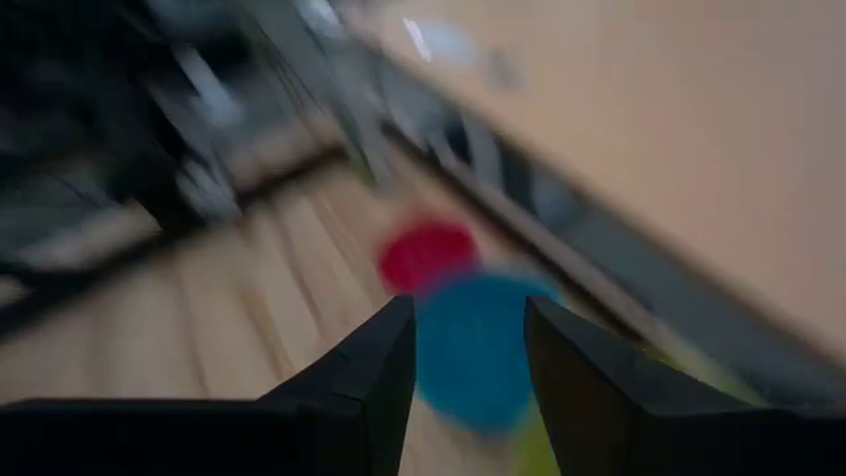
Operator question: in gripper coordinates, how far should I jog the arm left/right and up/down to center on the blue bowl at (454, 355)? Right by 1.7 centimeters, then down by 20.1 centimeters.
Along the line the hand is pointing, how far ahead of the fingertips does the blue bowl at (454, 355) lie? Approximately 26.5 centimeters.
